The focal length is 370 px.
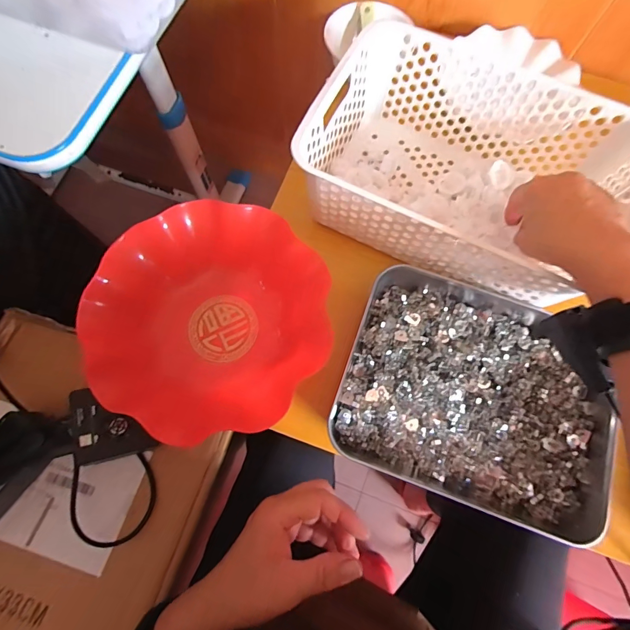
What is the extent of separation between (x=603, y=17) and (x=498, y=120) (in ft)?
0.748

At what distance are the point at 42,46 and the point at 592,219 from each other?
73.9 cm

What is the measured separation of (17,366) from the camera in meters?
0.435

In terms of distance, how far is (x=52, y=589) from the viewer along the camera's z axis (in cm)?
38.2

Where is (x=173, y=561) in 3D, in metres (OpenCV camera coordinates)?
(-0.150, 0.261, 0.388)

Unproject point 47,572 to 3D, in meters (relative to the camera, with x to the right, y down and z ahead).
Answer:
(-0.283, 0.272, 0.387)

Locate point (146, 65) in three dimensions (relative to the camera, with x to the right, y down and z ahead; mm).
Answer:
(-250, -369, 541)

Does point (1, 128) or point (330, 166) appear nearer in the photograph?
point (330, 166)

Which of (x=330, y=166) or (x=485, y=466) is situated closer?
(x=485, y=466)

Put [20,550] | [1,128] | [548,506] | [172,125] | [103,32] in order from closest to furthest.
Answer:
1. [103,32]
2. [548,506]
3. [20,550]
4. [1,128]
5. [172,125]

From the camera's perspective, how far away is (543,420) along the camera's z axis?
0.365 meters

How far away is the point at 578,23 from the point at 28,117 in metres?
0.781

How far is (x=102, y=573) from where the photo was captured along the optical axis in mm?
387

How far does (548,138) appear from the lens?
0.405 metres

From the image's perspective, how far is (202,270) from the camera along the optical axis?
40.2 centimetres

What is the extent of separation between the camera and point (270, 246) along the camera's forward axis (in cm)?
37.4

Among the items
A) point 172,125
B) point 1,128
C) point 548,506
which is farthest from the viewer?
point 172,125

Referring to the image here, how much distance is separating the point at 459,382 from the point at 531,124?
0.294 m

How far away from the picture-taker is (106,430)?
372mm

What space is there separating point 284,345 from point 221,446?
148 millimetres

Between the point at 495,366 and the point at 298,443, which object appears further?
the point at 298,443

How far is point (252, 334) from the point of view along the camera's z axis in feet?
1.304

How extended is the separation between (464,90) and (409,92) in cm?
6.3
